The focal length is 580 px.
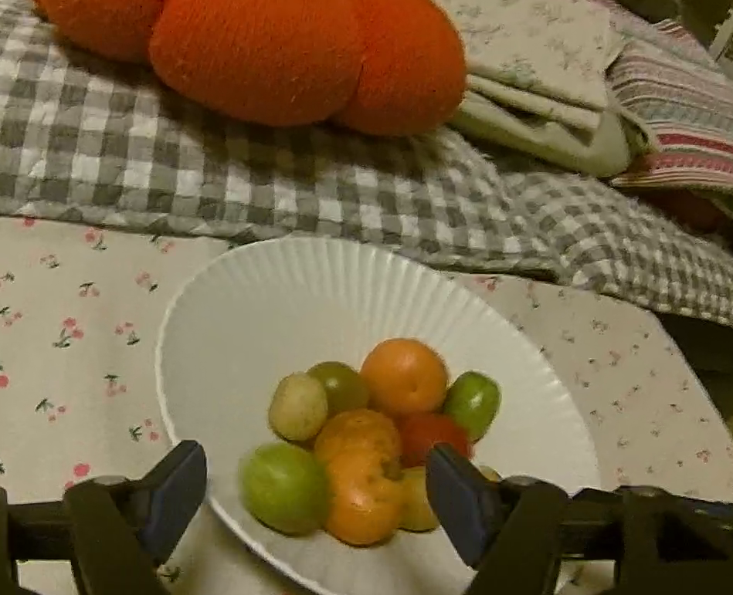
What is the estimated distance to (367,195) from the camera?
1.279ft

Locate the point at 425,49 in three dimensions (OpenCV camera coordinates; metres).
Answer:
(0.043, -0.171, 0.372)

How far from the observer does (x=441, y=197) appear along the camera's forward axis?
1.416 ft

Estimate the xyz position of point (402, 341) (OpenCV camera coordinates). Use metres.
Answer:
(0.017, 0.021, 0.276)

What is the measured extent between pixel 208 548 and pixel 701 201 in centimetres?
77.7

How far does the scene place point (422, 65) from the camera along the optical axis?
36.9cm

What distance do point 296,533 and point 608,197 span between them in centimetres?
55.2

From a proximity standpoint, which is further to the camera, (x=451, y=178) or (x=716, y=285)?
(x=716, y=285)

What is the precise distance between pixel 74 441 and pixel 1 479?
0.115ft

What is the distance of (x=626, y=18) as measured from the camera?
2.271 feet

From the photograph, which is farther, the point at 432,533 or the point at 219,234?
the point at 219,234

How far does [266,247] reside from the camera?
0.290m

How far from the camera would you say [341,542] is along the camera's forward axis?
0.198 m

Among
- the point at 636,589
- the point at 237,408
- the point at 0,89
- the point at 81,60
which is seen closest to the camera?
the point at 636,589

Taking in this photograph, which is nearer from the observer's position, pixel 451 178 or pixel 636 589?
pixel 636 589

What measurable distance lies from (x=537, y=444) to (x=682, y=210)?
0.582 metres

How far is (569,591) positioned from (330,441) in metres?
0.144

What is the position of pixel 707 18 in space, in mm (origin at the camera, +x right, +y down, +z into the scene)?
(805, -648, 1048)

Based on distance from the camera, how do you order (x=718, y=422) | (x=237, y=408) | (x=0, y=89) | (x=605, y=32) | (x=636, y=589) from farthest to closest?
(x=605, y=32)
(x=718, y=422)
(x=0, y=89)
(x=237, y=408)
(x=636, y=589)

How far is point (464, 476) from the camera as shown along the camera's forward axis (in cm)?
11.6

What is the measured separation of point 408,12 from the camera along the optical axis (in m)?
0.375

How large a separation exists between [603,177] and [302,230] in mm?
441

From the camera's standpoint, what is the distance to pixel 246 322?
260 mm
